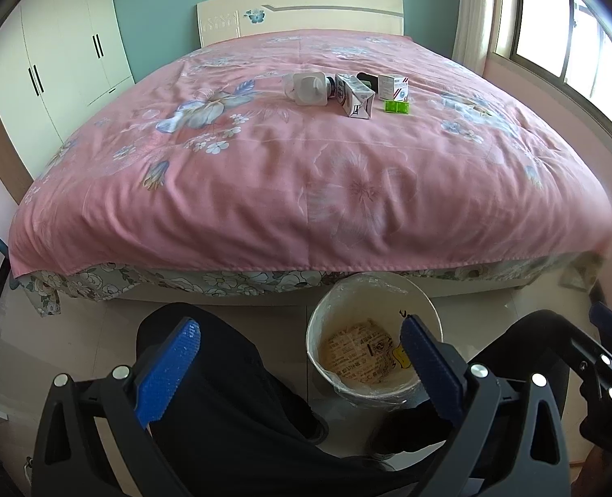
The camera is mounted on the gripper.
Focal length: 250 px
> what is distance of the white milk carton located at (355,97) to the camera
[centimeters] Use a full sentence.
The camera is separated from the white milk carton located at (355,97) by 32.4 cm.
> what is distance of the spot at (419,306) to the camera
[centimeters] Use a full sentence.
The camera is separated from the spot at (419,306) by 46.8 cm.
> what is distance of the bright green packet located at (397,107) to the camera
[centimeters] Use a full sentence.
The camera is separated from the bright green packet located at (397,107) by 36.7 cm.
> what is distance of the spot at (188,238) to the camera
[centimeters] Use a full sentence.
The camera is separated from the spot at (188,238) by 31.1 cm.
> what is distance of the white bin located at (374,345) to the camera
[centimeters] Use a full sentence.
The camera is separated from the white bin located at (374,345) by 65.3 cm.
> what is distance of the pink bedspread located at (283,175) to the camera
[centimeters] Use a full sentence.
The camera is separated from the pink bedspread located at (283,175) by 29.4 cm.
